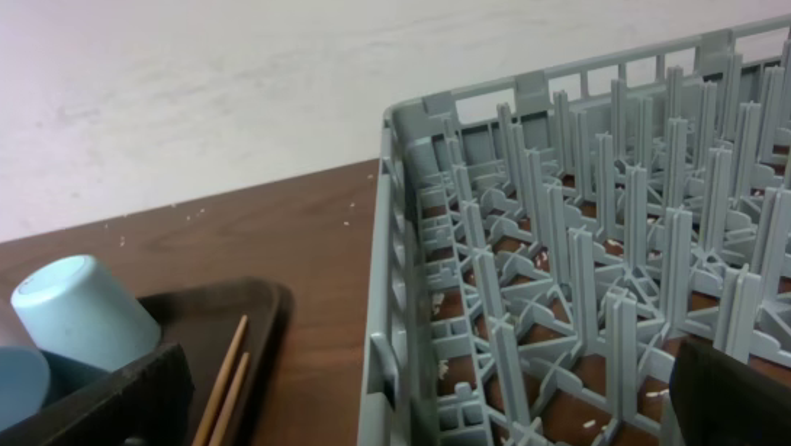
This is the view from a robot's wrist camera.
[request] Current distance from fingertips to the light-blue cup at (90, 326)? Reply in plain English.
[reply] The light-blue cup at (90, 326) is 0.355 m away.
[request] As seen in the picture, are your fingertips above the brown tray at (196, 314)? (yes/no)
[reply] No.
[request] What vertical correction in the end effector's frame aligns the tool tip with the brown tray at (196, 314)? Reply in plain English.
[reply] The up/down offset of the brown tray at (196, 314) from the tool axis, in the gripper frame, is 0.179 m down.
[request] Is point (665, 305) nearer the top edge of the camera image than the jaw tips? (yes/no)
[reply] Yes.
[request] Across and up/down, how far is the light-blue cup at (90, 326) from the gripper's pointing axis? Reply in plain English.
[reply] Shift 0.252 m to the left and 0.148 m down.
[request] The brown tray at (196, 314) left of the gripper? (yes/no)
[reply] yes
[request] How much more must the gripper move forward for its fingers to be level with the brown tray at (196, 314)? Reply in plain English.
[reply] Estimated 0.258 m.
